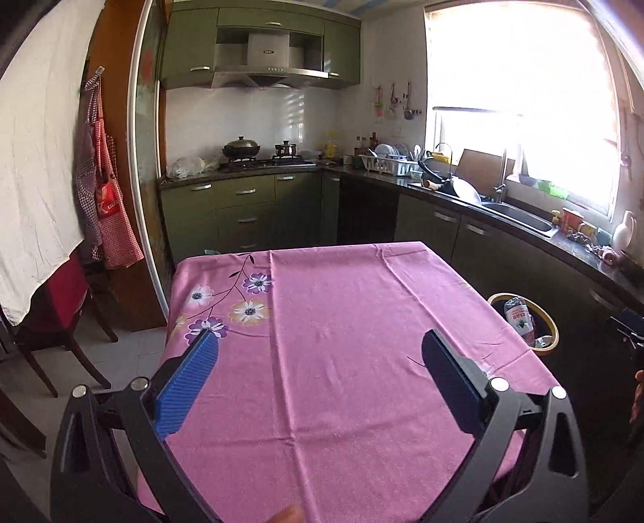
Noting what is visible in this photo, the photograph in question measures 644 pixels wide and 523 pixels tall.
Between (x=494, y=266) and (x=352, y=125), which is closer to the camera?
(x=494, y=266)

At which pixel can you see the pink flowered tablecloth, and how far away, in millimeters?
(342,322), 399 millimeters

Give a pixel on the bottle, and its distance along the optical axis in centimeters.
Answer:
[521, 318], 44.2 centimeters

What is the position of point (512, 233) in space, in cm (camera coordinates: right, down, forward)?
(72.9, -11.7, 72.1)

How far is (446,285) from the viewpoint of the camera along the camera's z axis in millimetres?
499

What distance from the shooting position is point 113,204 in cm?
84.7

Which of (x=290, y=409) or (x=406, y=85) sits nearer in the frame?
(x=290, y=409)

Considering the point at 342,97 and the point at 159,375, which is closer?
the point at 159,375

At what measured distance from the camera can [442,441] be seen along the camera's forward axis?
202 millimetres

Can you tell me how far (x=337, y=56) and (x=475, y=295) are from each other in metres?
2.304

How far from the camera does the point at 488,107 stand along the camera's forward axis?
109.0cm

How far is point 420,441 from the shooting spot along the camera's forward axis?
208 millimetres

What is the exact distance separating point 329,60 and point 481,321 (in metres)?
2.309

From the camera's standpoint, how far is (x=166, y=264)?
1.511 m

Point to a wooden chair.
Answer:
[60,322]

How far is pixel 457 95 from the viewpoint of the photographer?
4.094ft

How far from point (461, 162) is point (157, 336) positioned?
2236mm

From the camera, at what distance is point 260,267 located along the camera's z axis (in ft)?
1.742

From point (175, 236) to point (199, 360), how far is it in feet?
6.085

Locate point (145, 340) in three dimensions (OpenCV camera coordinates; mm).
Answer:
(-1062, 465, 1193)
